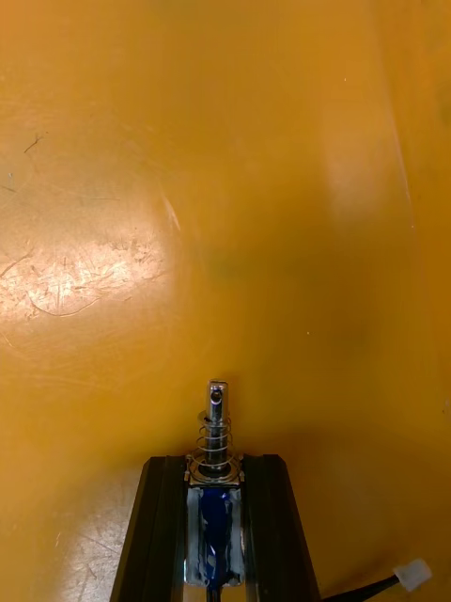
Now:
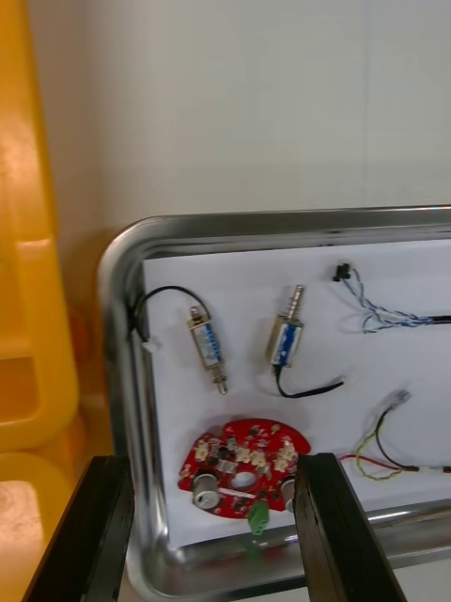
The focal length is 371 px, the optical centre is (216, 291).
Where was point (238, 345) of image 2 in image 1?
out of view
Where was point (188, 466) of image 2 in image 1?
out of view
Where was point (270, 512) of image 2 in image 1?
out of view
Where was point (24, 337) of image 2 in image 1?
out of view
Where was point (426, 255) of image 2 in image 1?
out of view
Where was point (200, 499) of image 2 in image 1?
out of view
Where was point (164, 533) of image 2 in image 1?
out of view
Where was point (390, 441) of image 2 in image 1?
out of view
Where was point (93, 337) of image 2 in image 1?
out of view
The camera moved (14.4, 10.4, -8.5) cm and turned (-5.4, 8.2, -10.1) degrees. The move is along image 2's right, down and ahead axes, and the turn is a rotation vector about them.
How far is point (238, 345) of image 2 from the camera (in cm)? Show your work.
Same point in image 1: out of view, so can't triangulate
Depth by eye: about 24.2 cm
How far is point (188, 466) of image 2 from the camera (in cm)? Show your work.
Same point in image 1: out of view, so can't triangulate
Depth by eye: about 24.6 cm
